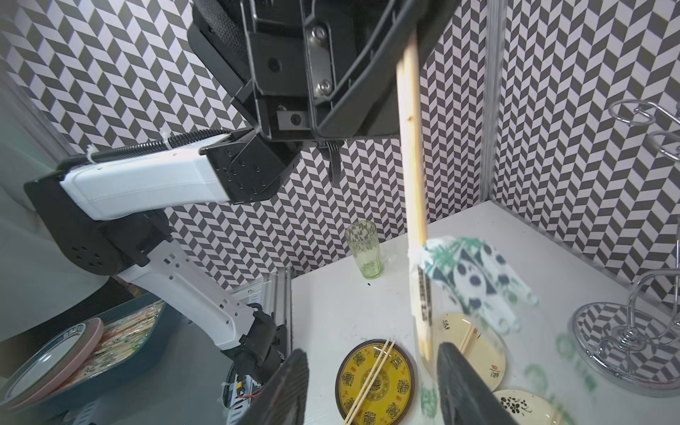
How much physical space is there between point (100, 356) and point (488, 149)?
115.8 cm

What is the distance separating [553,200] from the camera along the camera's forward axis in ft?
1.916

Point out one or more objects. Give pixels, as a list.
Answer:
- packaging (471, 271)

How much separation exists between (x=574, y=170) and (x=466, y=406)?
0.649m

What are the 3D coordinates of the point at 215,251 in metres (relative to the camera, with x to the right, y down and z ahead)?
(-0.408, 0.079, 0.673)

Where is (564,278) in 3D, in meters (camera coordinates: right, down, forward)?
(0.464, 0.118, 0.538)

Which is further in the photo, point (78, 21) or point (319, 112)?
point (78, 21)

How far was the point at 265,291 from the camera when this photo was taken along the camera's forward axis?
0.702 m

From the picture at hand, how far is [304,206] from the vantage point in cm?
68.1

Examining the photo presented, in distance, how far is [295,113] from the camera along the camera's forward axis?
0.136 metres

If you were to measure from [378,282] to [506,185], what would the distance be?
47.7 cm

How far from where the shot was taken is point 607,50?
1.331ft

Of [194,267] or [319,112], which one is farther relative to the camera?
[194,267]

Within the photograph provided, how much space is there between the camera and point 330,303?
62.3 cm

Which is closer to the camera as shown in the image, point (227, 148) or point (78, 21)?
point (227, 148)

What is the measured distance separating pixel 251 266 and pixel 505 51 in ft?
2.890

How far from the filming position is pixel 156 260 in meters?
0.332

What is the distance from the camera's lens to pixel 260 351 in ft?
1.452
